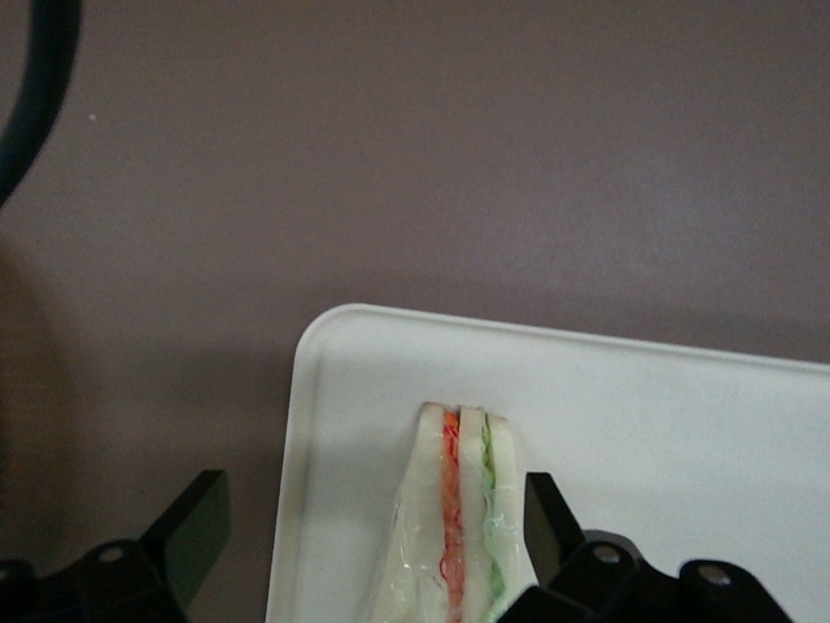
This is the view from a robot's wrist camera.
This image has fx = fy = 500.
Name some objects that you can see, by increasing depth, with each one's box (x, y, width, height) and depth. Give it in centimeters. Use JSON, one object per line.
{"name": "wrapped sandwich", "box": [370, 404, 163, 219], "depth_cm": 22.8}
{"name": "white tray", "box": [267, 305, 563, 318], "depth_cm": 26.4}

